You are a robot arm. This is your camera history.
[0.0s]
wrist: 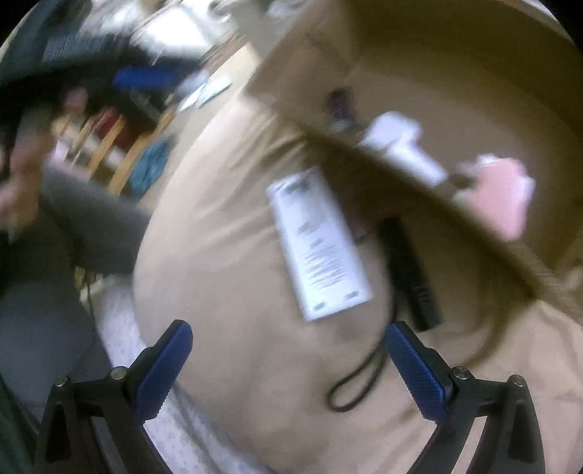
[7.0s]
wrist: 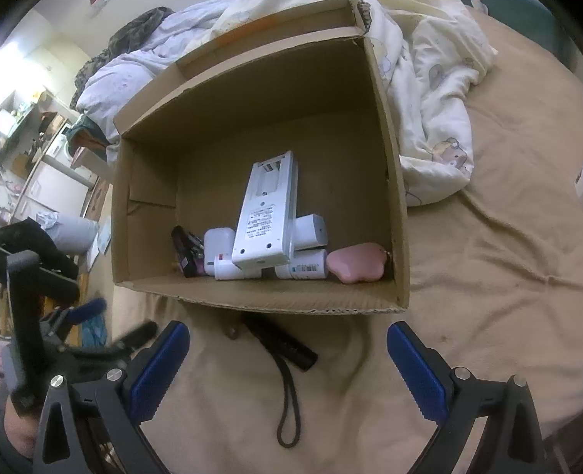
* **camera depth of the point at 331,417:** 15.8 cm
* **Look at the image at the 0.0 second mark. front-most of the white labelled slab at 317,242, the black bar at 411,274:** The black bar
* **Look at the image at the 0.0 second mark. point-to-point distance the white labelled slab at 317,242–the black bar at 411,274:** 7.5 cm
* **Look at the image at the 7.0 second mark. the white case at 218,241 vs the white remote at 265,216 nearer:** The white remote
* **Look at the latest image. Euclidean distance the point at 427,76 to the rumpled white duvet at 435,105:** 5.6 cm
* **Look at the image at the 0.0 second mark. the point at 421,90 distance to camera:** 17.5 cm
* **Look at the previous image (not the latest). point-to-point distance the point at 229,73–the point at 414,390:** 193.3 cm
